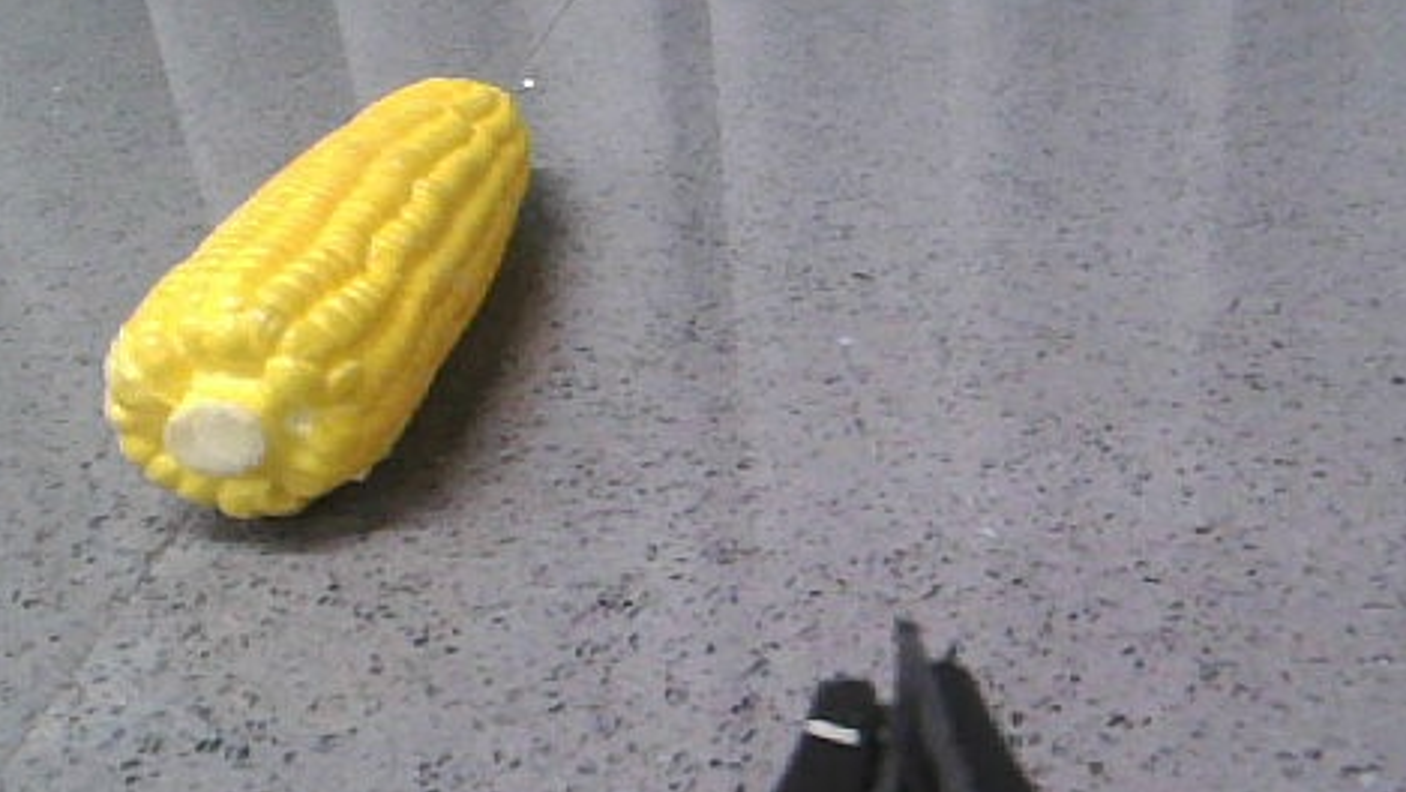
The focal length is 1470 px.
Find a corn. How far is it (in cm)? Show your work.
Pixel: (325, 292)
Edge pixels: (243, 201), (429, 388)
Span in pixels = √((429 − 243)² + (388 − 201)²) = 264 px
Physical span ≈ 5.2 cm
Distance = focal length × physical span / span in pixels = 1470 × 5.2 / 264 = 29.0 cm
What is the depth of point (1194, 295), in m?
0.350
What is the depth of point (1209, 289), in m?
0.353
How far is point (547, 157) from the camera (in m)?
0.444
